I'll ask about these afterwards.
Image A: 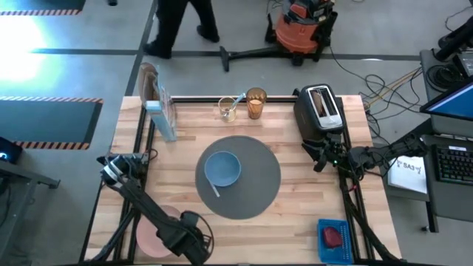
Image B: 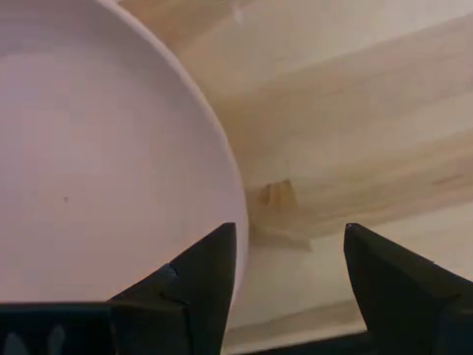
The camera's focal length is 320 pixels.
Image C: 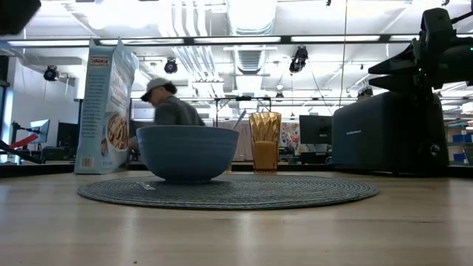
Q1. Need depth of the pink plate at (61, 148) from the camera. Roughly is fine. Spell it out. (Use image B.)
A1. Fifteen centimetres

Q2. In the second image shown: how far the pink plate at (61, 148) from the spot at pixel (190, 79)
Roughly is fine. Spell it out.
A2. Seven centimetres

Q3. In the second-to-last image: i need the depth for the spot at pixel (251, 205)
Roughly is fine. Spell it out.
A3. Fifteen centimetres

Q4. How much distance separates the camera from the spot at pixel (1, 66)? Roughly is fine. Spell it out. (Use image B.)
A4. Fourteen centimetres

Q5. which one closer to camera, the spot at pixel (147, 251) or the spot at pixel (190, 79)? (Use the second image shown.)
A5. The spot at pixel (190, 79)

